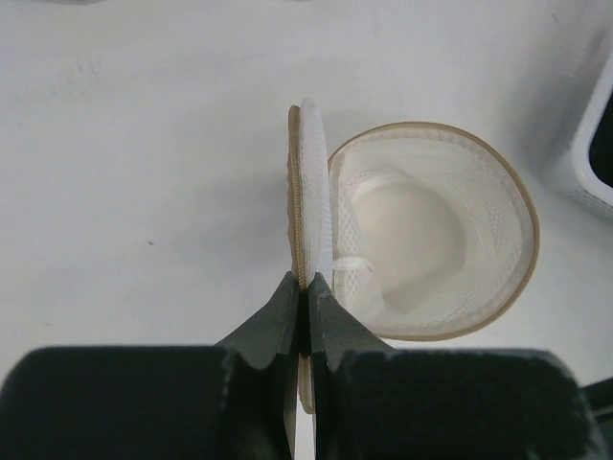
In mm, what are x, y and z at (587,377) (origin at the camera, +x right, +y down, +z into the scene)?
(316, 152, 406)

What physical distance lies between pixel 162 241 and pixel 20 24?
0.942 ft

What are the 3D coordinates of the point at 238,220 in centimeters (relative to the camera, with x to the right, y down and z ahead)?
(-6.8, -1.9, 39.4)

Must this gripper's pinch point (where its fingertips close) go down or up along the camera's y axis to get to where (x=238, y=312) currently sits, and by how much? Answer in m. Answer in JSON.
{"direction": "down", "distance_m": 0.059}

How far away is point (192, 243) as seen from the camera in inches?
15.34

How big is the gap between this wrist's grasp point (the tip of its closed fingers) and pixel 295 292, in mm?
31

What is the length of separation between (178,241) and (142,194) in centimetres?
6.2

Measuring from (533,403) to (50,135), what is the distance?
1.567 feet

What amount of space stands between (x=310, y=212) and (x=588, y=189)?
11.98 inches

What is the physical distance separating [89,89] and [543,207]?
51.5 cm

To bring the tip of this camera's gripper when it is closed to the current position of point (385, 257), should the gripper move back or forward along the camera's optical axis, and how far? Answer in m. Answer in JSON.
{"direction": "forward", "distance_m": 0.184}

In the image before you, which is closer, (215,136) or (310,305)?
(310,305)

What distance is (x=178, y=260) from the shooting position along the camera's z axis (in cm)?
38.8

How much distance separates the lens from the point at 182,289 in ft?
1.267

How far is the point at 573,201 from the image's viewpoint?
41.7cm

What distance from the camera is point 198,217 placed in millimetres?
392

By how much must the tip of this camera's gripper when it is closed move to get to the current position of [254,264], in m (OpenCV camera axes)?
(-0.049, 0.010, 0.242)

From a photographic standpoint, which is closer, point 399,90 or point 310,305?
point 310,305

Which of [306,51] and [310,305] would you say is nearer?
[310,305]

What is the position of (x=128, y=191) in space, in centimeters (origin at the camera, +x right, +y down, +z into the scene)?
(-18.1, -5.0, 39.1)

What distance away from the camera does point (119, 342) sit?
38.1 centimetres

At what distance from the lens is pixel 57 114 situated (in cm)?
39.5

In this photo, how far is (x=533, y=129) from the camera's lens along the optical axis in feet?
1.383

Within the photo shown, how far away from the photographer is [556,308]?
0.407 metres

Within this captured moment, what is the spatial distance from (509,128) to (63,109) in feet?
1.607
